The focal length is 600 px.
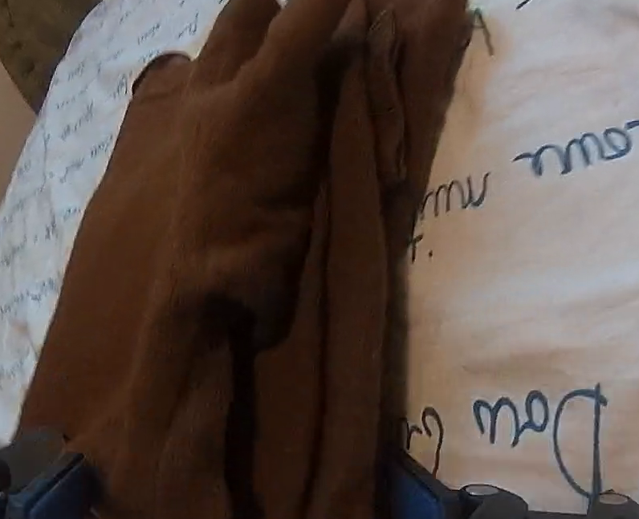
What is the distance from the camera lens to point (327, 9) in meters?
0.176

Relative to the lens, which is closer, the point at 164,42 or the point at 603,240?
the point at 603,240

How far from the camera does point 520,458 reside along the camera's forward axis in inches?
4.66

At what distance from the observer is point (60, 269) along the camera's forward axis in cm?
40.6

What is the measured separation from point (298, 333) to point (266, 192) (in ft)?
0.128

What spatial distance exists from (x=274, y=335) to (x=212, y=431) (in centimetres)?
3.1

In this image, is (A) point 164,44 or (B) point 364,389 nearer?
(B) point 364,389

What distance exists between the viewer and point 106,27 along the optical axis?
0.630 metres

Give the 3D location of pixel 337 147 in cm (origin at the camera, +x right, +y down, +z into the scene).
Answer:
(0.6, -3.2, 16.9)

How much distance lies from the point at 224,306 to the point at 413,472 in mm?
64

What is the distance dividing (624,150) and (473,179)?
4.5 centimetres

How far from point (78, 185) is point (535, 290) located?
418 mm

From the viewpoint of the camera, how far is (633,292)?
0.111 metres

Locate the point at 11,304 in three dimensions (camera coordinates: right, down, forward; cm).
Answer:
(-26.5, 3.5, 47.0)

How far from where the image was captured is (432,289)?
0.503 ft

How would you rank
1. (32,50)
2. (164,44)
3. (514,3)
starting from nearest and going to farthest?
1. (514,3)
2. (164,44)
3. (32,50)

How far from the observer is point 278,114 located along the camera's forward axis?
0.161 m

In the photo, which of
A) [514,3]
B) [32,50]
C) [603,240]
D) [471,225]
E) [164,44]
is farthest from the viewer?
[32,50]

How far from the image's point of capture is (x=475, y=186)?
6.29 inches

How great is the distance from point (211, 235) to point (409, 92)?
78 mm

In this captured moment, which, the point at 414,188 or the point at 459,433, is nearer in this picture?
the point at 459,433

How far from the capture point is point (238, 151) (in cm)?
16.1

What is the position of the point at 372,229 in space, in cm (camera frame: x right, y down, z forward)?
(1.4, -0.8, 15.6)
